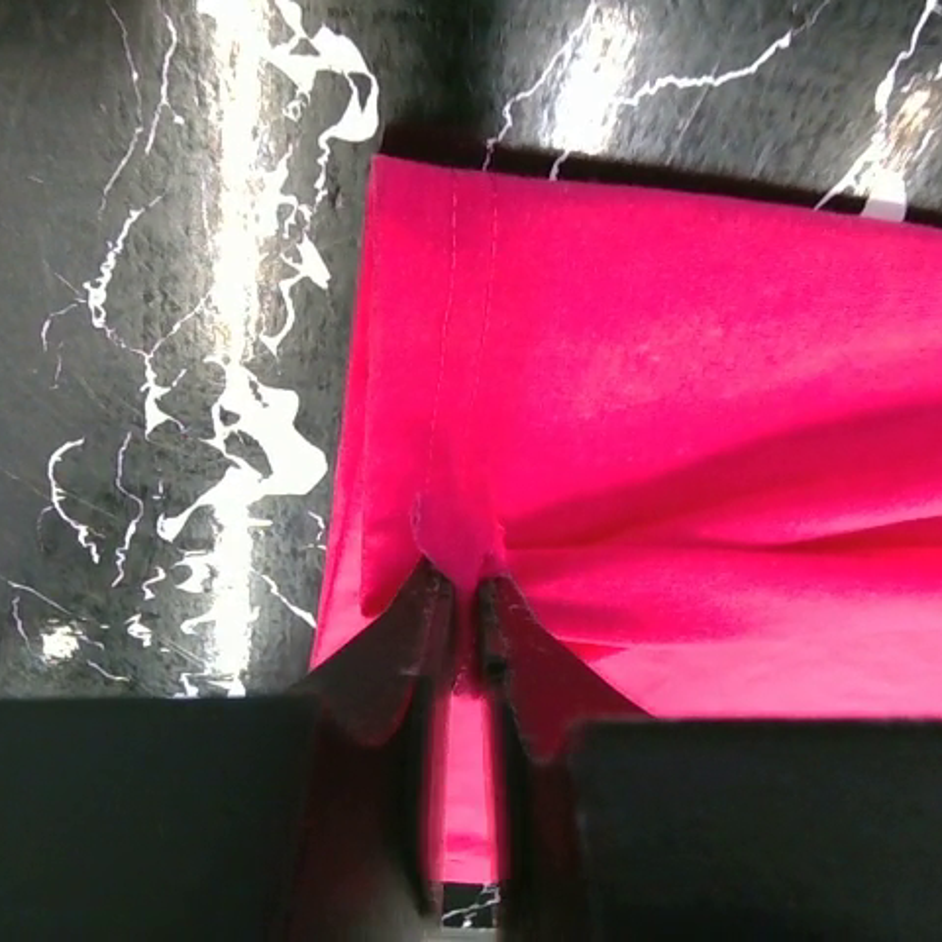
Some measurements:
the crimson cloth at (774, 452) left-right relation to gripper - right
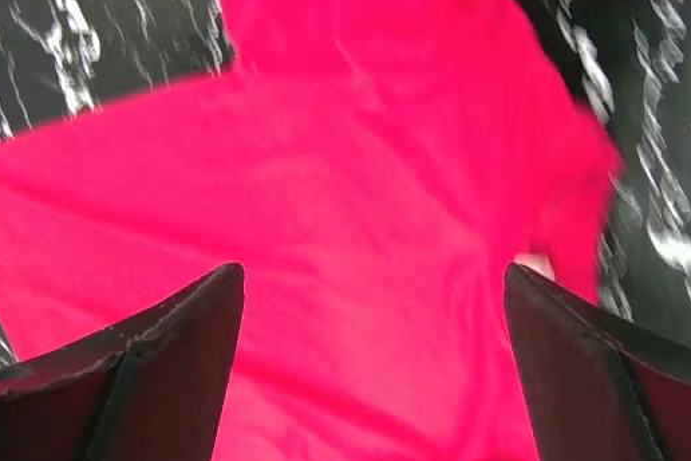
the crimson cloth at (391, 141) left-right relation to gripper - right
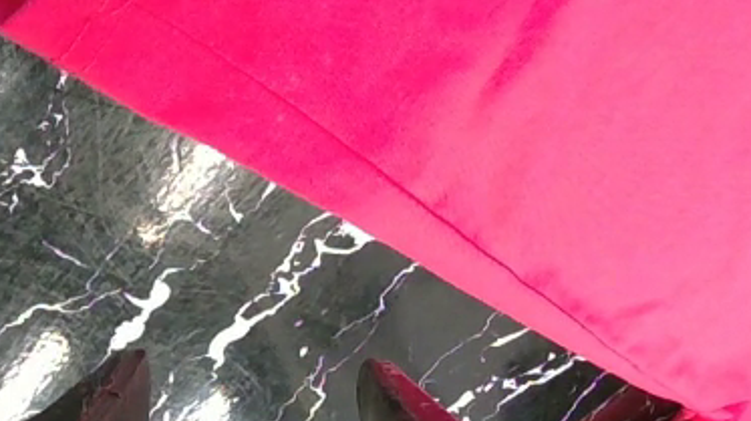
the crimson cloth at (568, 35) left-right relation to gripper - right
